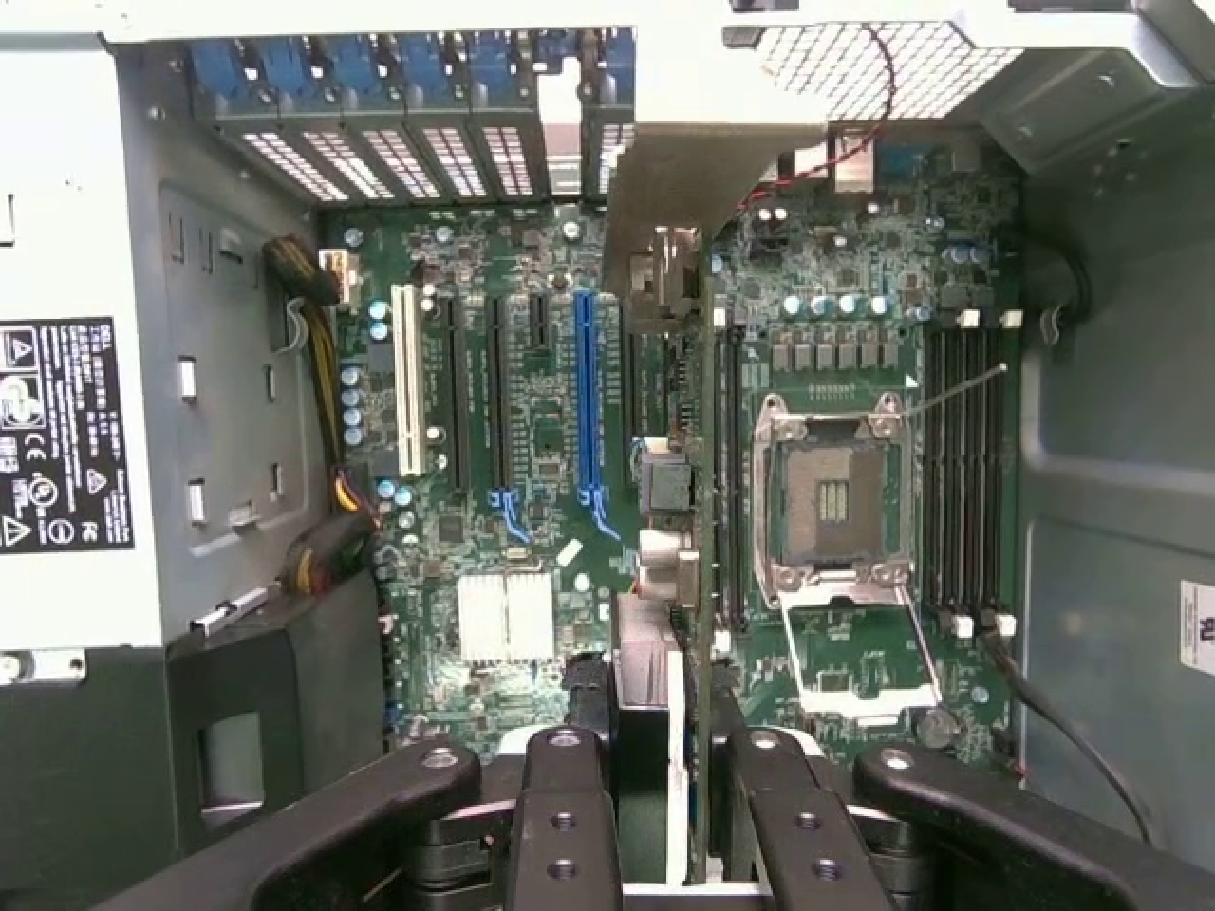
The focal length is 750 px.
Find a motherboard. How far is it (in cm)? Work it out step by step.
Position in the image: (521, 431)
Endpoints: (346, 453), (1014, 453)
Size in the image = 1014 - 346 = 668 px
Physical size ≈ 31.9 cm
Distance from the camera = focal length × physical size / size in the image = 750 × 31.9 / 668 = 35.8 cm
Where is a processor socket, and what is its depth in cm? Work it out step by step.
Position in the image: (828, 473)
Endpoints: (832, 414), (832, 600)
Size in the image = 600 - 414 = 186 px
Physical size ≈ 8.8 cm
Distance from the camera = focal length × physical size / size in the image = 750 × 8.8 / 186 = 35.5 cm
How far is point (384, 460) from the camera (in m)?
0.347
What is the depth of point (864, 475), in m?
0.356
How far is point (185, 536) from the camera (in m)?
0.225
